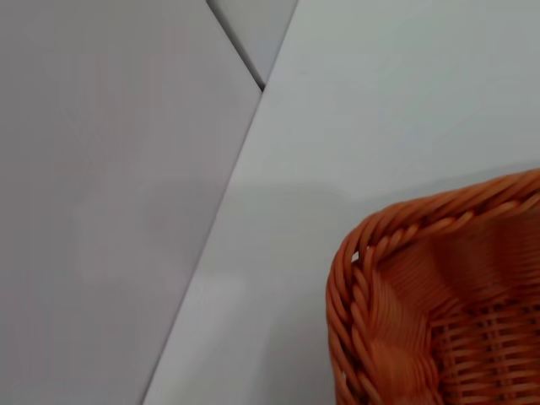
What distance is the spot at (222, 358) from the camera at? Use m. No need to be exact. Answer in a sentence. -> The spot at (222, 358) lies at roughly 0.30 meters from the camera.
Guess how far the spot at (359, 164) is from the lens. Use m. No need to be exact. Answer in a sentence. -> The estimated depth of the spot at (359, 164) from the camera is 0.30 meters.
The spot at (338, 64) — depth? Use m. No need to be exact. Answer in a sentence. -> The spot at (338, 64) is at a depth of 0.31 meters.
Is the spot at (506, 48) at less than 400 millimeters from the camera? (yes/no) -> Yes
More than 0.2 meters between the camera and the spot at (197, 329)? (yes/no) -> Yes
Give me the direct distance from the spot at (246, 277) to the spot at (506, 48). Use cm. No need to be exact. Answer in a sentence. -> The distance from the spot at (246, 277) to the spot at (506, 48) is 19 centimeters.
